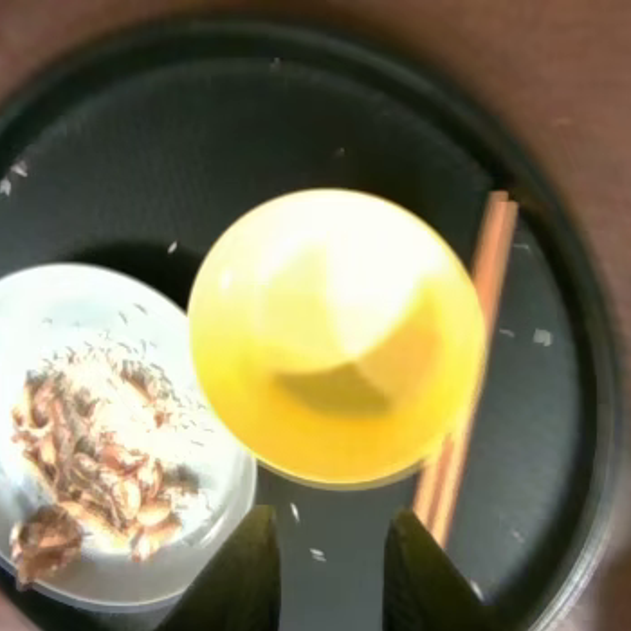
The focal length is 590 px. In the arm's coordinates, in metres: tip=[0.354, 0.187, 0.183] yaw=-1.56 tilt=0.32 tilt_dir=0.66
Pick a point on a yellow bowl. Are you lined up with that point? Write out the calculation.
Yellow bowl: pixel (339, 336)
Where the gripper would land: (401, 333)
Gap right in the picture ≈ -0.029 m
Gap up in the picture ≈ -0.003 m
Picture right, in the arm's axes = (cos(yaw), sin(yaw)) = (cos(-1.56), sin(-1.56)) = (0.011, -1.000)
Picture up, in the arm's axes = (-sin(yaw), cos(yaw)) = (1.000, 0.011)
Move = gap right × picture right + gap up × picture up = -0.029 × (0.011, -1.000) + (-0.003) × (1.000, 0.011) = (-0.003, 0.029) m
New position = tip + move = (0.354, 0.187) + (-0.003, 0.029) = (0.351, 0.216) m
Distance to move = √((-0.003)² + 0.029²) = 0.029 m
Lined up (within 0.02 m)? 0.029 ≥ 0.02, so no
